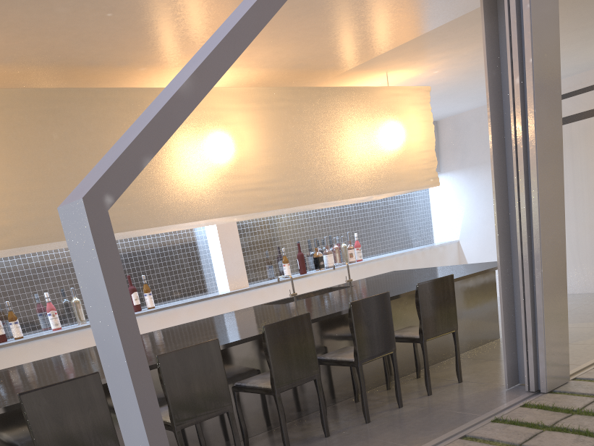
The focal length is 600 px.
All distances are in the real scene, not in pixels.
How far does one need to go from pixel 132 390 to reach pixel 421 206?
4.54 metres

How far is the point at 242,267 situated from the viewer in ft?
11.5

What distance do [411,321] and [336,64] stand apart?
3.35 feet

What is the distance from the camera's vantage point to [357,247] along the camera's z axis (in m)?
4.08

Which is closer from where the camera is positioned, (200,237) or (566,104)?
(200,237)

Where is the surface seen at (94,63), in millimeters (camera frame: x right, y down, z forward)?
(-605, -442, 2072)

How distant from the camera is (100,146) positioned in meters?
2.05

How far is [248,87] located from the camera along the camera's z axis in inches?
95.2

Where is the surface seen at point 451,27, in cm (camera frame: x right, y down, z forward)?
(54, -63, 244)

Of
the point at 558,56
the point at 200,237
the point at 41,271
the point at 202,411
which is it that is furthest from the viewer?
the point at 200,237

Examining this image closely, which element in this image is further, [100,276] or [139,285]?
[139,285]

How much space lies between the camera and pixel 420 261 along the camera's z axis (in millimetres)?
4298

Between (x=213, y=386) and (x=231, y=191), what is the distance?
879mm

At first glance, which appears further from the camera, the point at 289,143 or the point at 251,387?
the point at 289,143

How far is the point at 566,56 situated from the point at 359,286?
58.5 inches

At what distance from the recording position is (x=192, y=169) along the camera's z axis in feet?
7.31

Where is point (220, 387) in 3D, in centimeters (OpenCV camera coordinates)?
(-22, 44, 163)

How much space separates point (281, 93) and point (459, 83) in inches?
52.1

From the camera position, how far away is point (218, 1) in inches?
70.9

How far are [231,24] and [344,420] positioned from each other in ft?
6.20

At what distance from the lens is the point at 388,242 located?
4.42 metres

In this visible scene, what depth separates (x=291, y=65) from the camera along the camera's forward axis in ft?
8.26

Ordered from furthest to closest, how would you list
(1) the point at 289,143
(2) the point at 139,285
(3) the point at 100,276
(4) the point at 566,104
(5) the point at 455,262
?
(5) the point at 455,262 → (4) the point at 566,104 → (2) the point at 139,285 → (1) the point at 289,143 → (3) the point at 100,276
